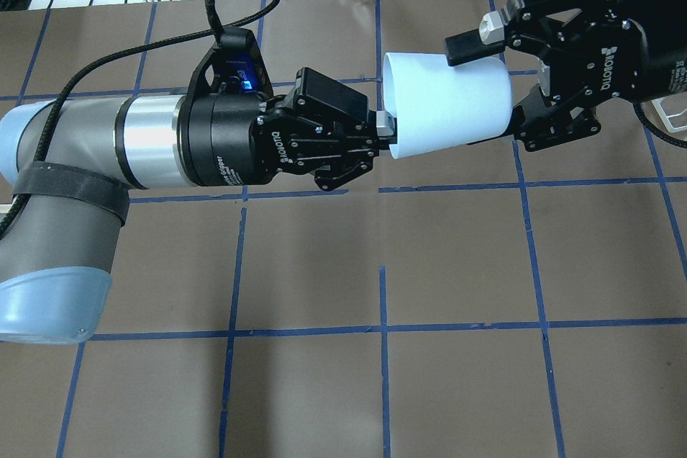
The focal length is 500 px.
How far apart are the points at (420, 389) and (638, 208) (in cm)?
47.1
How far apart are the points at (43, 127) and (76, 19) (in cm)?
88.3
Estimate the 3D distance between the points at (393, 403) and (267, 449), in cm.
19.1
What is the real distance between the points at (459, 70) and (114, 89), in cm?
88.2
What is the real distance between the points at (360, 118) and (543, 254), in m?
0.556
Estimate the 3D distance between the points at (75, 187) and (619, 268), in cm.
76.3
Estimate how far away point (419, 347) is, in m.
0.771
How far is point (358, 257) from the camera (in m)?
0.834
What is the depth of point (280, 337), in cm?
78.7
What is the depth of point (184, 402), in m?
0.756
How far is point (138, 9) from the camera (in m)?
1.093
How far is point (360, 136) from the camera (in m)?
0.388
